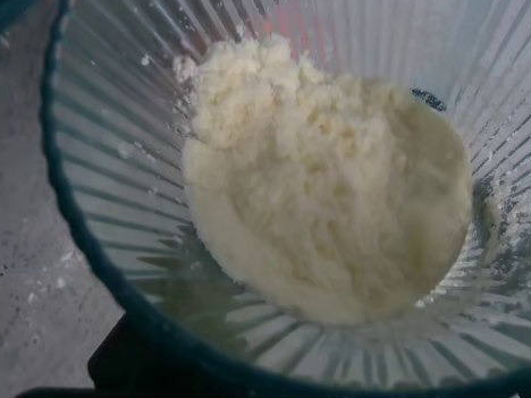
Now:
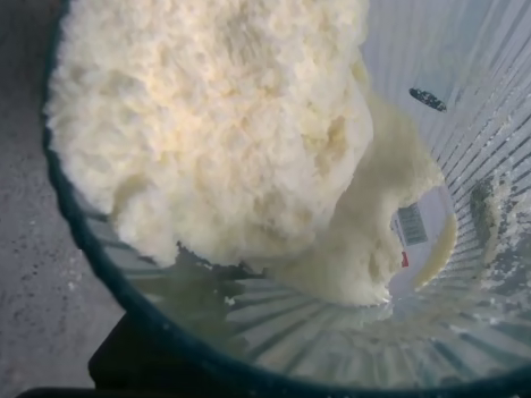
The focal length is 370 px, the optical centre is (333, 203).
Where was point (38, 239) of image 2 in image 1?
[22, 239]
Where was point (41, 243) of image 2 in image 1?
[23, 243]
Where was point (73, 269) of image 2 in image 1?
[41, 279]
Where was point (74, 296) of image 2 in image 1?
[28, 309]
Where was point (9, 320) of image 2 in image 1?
out of view
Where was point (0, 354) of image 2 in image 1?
out of view
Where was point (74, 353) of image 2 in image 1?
out of view
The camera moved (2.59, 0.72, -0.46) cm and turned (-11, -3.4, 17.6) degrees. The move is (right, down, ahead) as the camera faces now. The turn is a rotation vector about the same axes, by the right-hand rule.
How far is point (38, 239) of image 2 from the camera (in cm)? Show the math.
Match in image 1: (22, 239)
Lens distortion: small
Without the rotation = (22, 239) rotated by (11, 3.4, -17.6) degrees = (77, 252)
Shift in x = 77 − 38 = 39 px
Pixels from centre = 77 − 333 = -256 px
Depth = (focal length × move right − pixels from centre × move ahead) ÷ shift = (370 × 2.59 − (-256) × (-0.46)) ÷ 39 = (958.3 − 117.76) ÷ 39 = 840.54 ÷ 39 = 21.6 cm
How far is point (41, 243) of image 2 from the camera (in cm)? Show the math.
Match in image 1: (23, 243)
Lens distortion: small
Without the rotation = (23, 243) rotated by (11, 3.4, -17.6) degrees = (79, 255)
Shift in x = 79 − 41 = 38 px
Pixels from centre = 79 − 333 = -254 px
Depth = (focal length × move right − pixels from centre × move ahead) ÷ shift = (370 × 2.59 − (-254) × (-0.46)) ÷ 38 = (958.3 − 116.84) ÷ 38 = 841.46 ÷ 38 = 22.1 cm
